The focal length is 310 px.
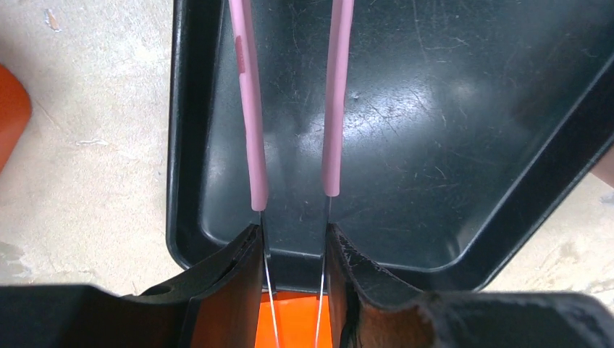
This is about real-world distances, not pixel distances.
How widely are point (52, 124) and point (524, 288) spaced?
0.392 metres

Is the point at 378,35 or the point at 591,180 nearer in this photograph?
the point at 378,35

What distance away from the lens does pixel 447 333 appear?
31mm

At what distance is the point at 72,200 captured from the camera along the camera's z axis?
0.656ft

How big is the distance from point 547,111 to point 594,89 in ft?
0.083

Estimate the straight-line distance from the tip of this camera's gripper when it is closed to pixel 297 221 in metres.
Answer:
0.075

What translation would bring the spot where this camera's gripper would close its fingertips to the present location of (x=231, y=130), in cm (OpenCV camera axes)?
(-3.9, -5.2, 3.3)

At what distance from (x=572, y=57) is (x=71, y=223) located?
327 millimetres

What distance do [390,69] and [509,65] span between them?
0.220 ft

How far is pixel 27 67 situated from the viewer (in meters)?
0.154

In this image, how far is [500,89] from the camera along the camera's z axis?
17.8 cm

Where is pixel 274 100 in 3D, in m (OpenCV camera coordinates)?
(-0.021, -0.042, 0.173)

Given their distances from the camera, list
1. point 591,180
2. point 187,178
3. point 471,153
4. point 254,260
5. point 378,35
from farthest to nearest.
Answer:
point 591,180 → point 471,153 → point 187,178 → point 378,35 → point 254,260

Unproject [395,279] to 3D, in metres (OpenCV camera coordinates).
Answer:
(0.022, 0.027, 0.083)

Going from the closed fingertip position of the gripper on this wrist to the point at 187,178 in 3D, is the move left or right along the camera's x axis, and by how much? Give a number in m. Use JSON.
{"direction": "left", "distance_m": 0.064}

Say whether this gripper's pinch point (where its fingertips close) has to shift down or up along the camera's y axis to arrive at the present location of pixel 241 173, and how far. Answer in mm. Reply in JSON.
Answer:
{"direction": "up", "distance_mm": 27}

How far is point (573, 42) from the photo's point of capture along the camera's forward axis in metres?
0.166

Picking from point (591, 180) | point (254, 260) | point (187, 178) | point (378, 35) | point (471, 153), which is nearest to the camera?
point (254, 260)

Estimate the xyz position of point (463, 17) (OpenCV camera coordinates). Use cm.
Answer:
(7.6, -8.1, 15.5)

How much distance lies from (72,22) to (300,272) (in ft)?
0.656

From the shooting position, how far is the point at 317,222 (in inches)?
8.85

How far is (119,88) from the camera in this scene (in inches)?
6.42

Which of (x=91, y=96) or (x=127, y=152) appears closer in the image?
(x=91, y=96)

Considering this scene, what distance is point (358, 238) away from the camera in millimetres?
237

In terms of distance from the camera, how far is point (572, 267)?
0.279 meters

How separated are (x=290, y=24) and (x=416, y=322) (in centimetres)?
14.9

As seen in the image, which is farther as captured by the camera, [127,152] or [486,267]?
[486,267]
